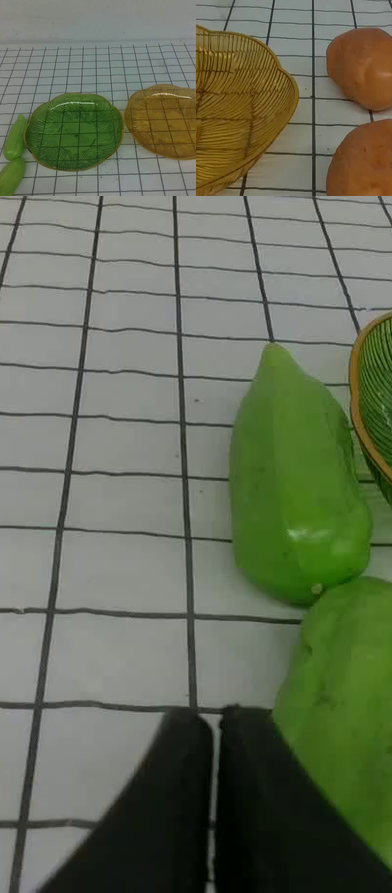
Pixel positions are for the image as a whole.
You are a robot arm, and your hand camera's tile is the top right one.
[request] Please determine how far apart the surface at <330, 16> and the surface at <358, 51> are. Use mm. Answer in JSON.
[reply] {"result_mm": 203}
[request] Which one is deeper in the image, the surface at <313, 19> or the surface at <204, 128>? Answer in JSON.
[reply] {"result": "surface at <313, 19>"}
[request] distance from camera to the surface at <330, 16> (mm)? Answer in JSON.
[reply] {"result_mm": 610}
